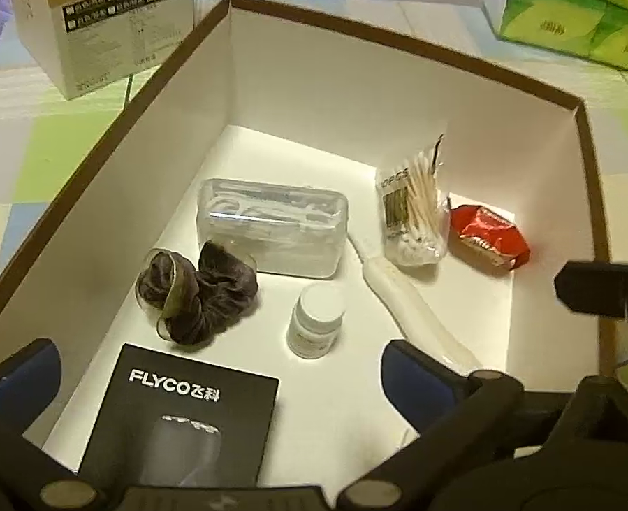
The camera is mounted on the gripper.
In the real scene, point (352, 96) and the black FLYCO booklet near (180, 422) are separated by 0.24 metres, point to point.
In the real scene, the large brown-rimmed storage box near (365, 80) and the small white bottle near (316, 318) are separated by 0.17 metres, point to point.
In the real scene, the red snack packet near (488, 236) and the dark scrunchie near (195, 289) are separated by 0.19 metres, point to point.
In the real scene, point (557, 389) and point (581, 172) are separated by 0.13 metres, point to point.
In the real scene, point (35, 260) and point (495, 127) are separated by 0.29 metres, point to point.
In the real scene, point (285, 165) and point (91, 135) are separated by 0.16 metres, point to point.
